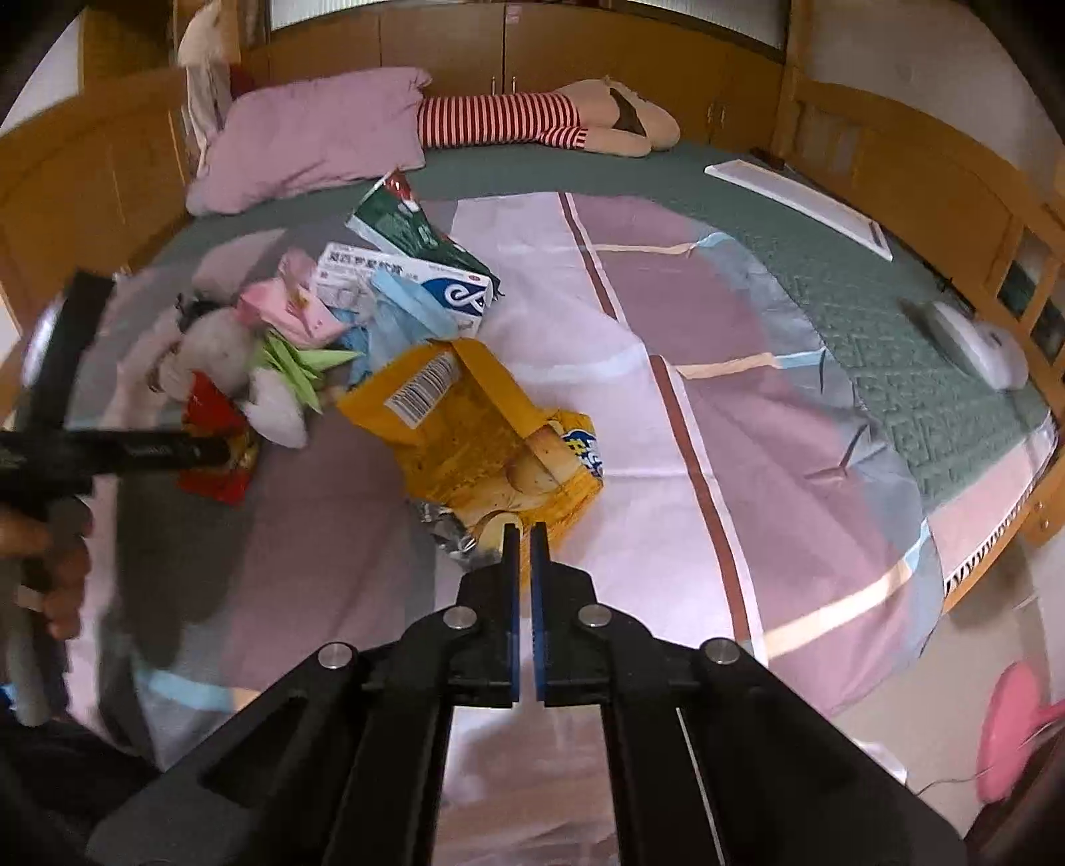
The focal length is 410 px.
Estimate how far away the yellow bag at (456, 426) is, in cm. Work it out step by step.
Actual size: about 10.8 cm
Endpoints: (379, 371), (581, 514)
Size in pixels = sqrt((581 - 379)^2 + (514 - 371)^2) = 247 px
Depth = focal length * actual size / size in pixels = 410 * 10.8 / 247 = 17.9 cm
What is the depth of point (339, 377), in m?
0.279
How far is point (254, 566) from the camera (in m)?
0.181
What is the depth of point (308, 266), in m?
0.268
